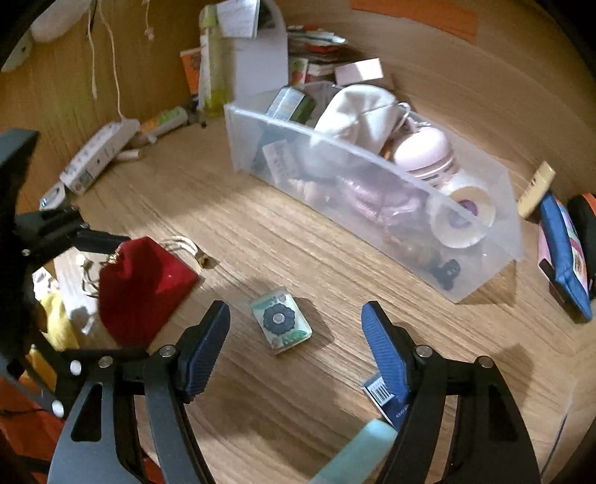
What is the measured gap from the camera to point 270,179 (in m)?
0.212

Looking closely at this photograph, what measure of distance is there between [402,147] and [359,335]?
0.466ft

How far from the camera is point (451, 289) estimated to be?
0.463 ft

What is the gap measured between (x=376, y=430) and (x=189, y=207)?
0.227 metres

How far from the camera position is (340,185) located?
15.8cm

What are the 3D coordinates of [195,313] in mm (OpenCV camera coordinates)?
(-65, 44, 138)

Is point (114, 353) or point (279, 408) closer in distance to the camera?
point (114, 353)

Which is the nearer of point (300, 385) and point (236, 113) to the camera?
point (300, 385)

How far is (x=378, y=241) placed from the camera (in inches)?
6.65

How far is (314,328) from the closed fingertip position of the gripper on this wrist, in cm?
2.0

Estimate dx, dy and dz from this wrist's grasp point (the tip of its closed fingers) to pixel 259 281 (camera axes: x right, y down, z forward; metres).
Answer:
(-0.025, -0.013, 0.027)

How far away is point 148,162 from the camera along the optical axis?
255mm

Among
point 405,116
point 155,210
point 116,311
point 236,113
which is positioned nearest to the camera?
point 116,311

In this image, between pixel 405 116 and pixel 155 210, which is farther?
pixel 155 210

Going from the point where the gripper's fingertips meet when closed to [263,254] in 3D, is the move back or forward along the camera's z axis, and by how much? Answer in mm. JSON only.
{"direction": "forward", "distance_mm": 41}

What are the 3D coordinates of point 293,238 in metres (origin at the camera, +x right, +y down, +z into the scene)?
(0.000, -0.007, 0.180)

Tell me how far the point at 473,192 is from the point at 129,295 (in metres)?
0.266

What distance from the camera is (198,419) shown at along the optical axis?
96mm

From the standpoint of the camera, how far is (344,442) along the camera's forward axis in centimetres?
9.2

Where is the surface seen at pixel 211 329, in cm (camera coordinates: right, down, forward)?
(-3.5, 3.5, 8.8)

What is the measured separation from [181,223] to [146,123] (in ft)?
0.845

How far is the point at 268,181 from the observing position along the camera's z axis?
0.216 metres

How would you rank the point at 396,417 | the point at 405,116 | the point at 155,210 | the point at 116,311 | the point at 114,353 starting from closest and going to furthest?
1. the point at 114,353
2. the point at 396,417
3. the point at 116,311
4. the point at 405,116
5. the point at 155,210

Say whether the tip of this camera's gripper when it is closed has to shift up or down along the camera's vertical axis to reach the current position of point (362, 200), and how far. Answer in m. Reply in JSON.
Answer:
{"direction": "up", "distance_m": 0.070}

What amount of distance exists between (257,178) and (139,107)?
1.011 feet

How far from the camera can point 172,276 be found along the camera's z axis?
146mm

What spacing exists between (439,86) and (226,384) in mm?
435
